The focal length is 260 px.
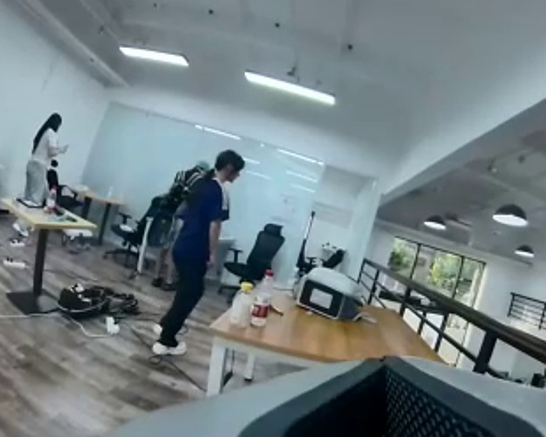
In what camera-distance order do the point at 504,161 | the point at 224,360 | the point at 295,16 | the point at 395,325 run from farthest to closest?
1. the point at 504,161
2. the point at 295,16
3. the point at 395,325
4. the point at 224,360

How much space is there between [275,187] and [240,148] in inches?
36.40

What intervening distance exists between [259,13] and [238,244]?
3.44 m

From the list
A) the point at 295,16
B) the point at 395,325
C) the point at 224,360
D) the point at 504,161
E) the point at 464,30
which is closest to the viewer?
the point at 224,360

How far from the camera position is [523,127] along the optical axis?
1.05 m

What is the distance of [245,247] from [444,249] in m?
5.34

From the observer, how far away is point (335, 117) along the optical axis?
14.452 feet

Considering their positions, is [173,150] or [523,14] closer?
[523,14]

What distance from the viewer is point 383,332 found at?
4.238ft

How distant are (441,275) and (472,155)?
575.8cm

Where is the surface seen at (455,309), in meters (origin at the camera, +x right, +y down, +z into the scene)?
(1.056, 0.573, 1.291)

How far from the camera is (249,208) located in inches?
181.79

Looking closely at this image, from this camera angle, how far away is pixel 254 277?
13.033ft

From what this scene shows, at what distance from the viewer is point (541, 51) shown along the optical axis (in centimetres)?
84.1

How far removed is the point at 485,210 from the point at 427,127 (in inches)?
195.42

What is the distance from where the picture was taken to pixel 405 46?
273.2 centimetres

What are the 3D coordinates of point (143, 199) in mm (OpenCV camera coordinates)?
(-2263, -315, 4871)

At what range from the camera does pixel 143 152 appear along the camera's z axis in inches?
196.92

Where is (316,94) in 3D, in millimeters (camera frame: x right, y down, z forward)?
(464, -1585, 3250)

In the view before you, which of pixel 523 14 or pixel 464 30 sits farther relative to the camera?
pixel 464 30

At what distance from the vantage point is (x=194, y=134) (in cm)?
490.5

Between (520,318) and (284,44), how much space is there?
9.14 metres
